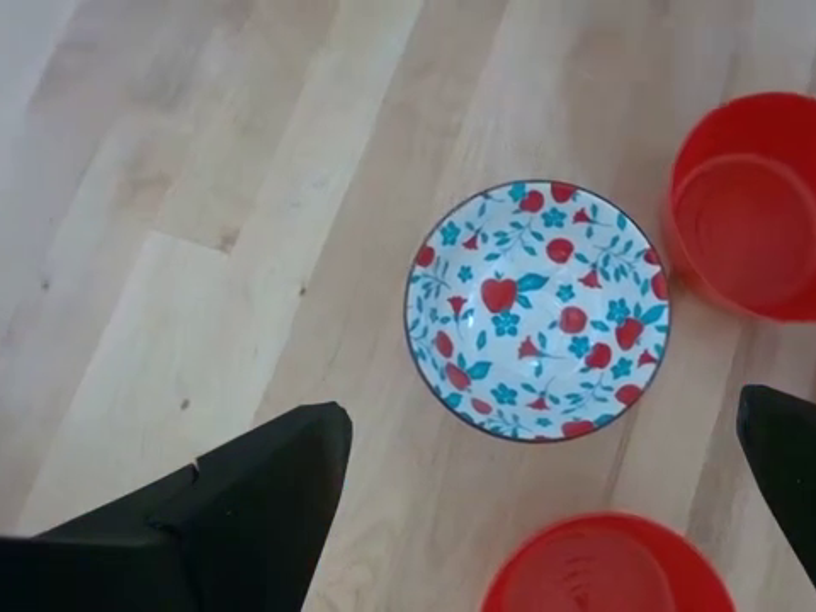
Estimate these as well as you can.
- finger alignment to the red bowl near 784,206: 15.9 cm right, 0.5 cm up
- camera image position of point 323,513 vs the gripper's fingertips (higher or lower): lower
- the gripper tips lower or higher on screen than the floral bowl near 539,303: lower
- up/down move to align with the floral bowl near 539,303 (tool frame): 4.0 cm down
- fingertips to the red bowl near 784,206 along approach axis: 22.0 cm
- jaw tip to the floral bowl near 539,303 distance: 18.5 cm
